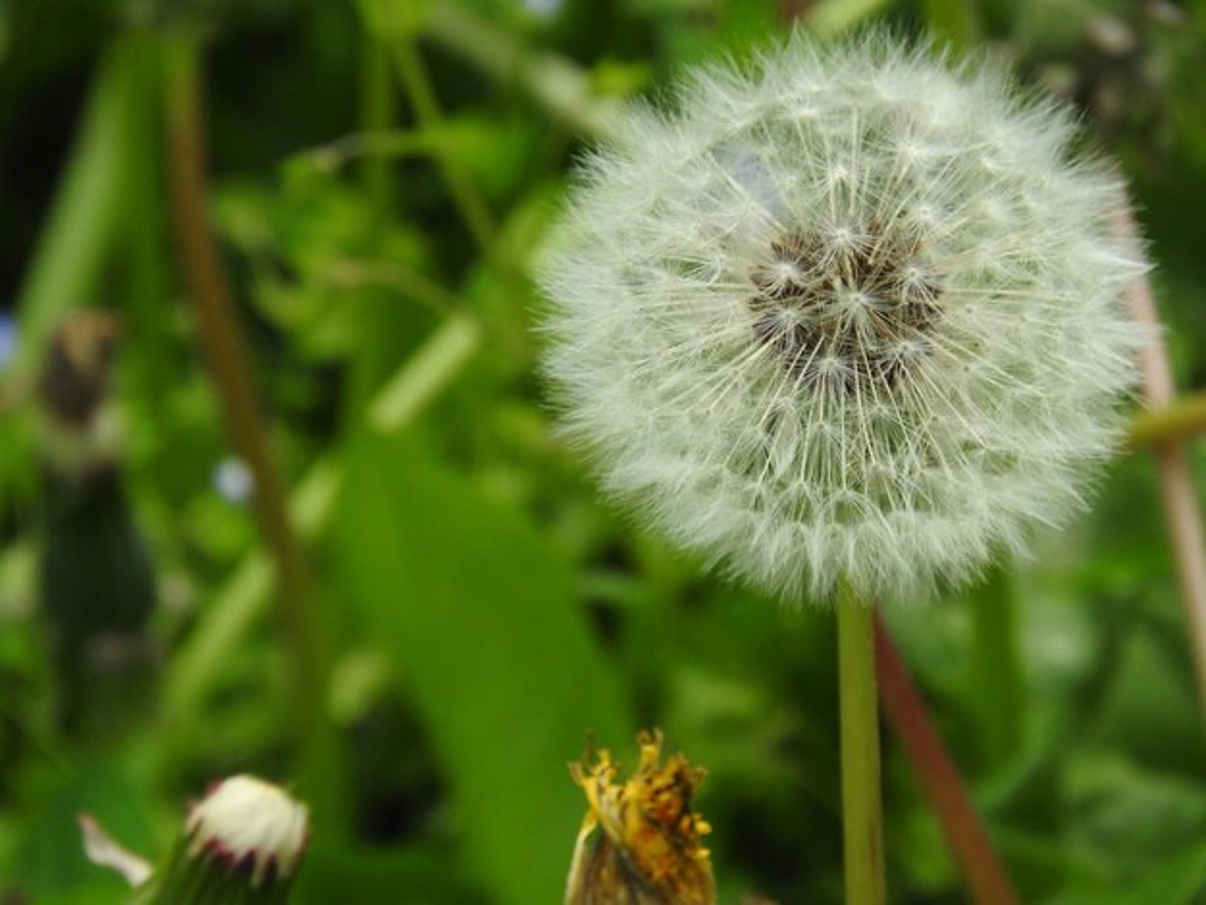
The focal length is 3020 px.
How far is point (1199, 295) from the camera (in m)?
0.367
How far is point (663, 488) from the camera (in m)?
0.214
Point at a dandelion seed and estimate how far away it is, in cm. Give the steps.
Position in the image: (842, 316)
Opposite edges: (553, 310), (1137, 334)
Span in the image = √((1137 − 553)² + (334 − 310)²) = 584 px
Real span ≈ 4.2 cm
Depth = focal length × real span / span in the image = 3020 × 4.2 / 584 = 21.7 cm
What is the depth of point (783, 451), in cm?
21.0
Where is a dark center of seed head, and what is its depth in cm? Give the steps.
Position in the image: (846, 307)
Opposite edges: (750, 299), (941, 312)
Span in the image = √((941 − 750)² + (312 − 299)²) = 191 px
Real span ≈ 1.4 cm
Depth = focal length × real span / span in the image = 3020 × 1.4 / 191 = 22.1 cm
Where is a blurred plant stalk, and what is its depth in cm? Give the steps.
Position in the image: (245, 411)
Opposite edges: (164, 35), (338, 821)
Span in the image = √((338 − 164)² + (821 − 35)²) = 805 px
Real span ≈ 9.3 cm
Depth = focal length × real span / span in the image = 3020 × 9.3 / 805 = 34.9 cm
